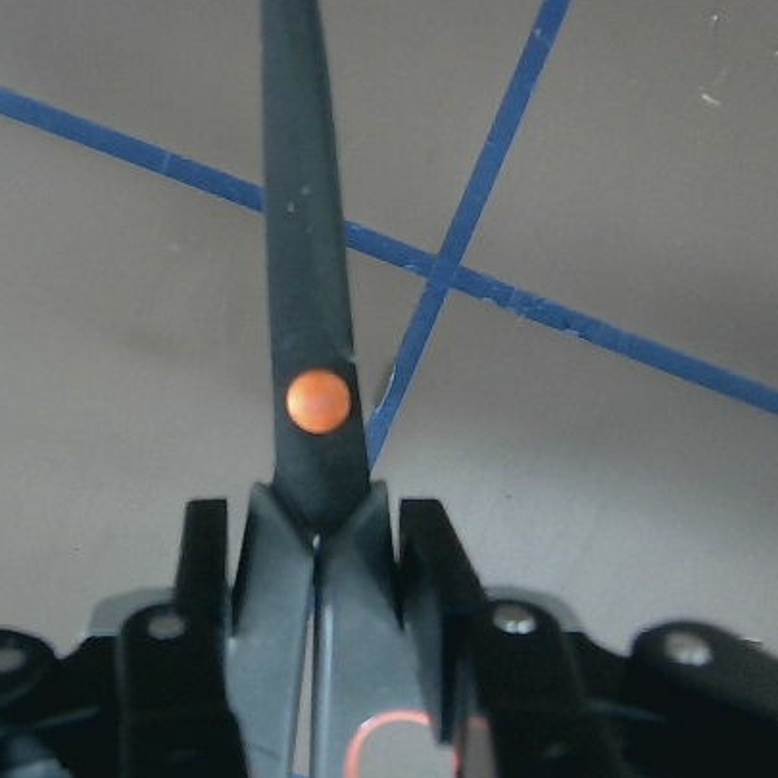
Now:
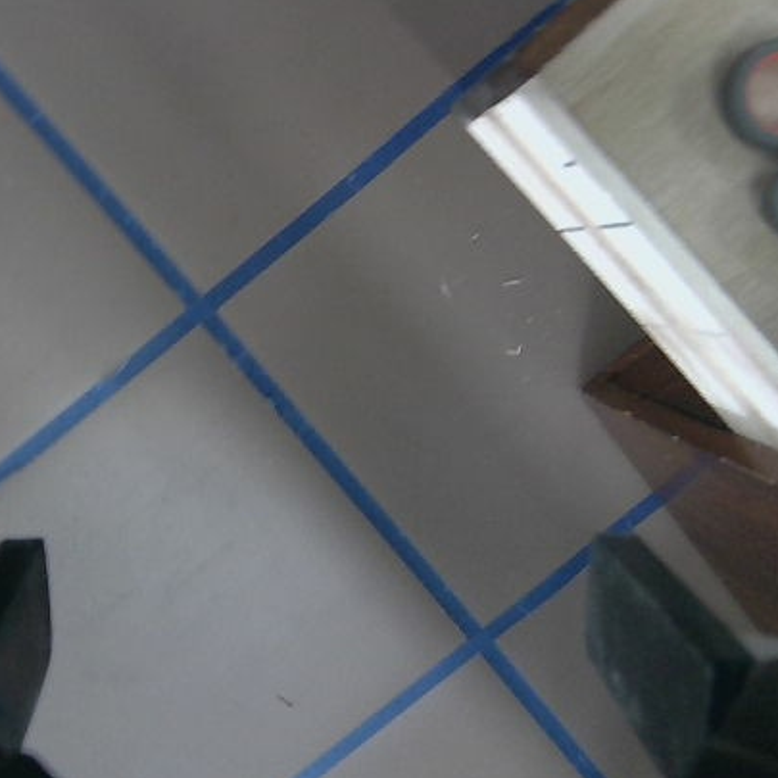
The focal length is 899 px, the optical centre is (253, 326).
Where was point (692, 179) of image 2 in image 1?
out of view
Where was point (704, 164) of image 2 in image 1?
out of view
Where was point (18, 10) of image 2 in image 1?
out of view
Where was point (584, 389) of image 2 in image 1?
out of view
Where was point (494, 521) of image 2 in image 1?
out of view
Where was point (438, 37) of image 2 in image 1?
out of view
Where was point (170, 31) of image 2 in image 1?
out of view
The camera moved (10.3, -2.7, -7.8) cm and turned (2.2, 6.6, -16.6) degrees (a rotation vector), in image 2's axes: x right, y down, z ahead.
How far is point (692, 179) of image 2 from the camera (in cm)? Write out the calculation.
Same point in image 1: out of view, so can't triangulate
Estimated depth ~ 32.5 cm
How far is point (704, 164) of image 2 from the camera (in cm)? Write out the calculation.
Same point in image 1: out of view, so can't triangulate
Estimated depth ~ 32.5 cm
